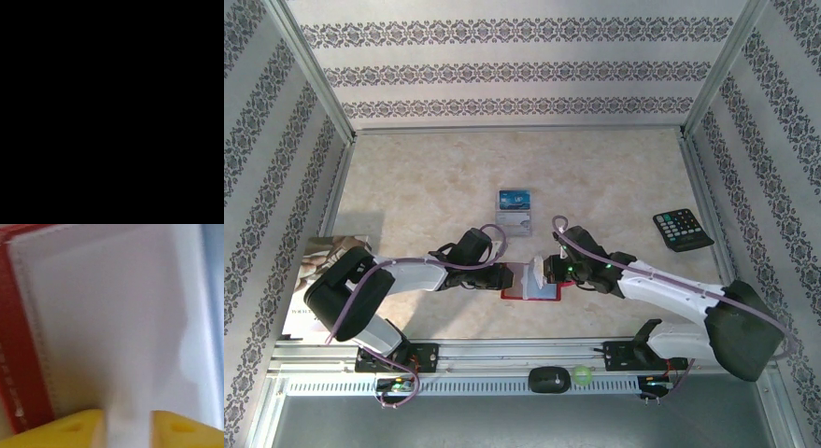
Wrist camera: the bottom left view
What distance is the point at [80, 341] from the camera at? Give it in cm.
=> ~8.9cm
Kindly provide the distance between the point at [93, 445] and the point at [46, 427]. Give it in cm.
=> ~1.2cm
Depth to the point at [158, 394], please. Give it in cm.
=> ~10.7cm
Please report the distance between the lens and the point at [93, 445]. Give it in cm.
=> ~7.7cm
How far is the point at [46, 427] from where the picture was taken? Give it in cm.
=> ~8.2cm
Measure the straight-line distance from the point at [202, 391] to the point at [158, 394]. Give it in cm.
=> ~2.0cm
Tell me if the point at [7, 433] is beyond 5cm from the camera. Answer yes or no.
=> yes
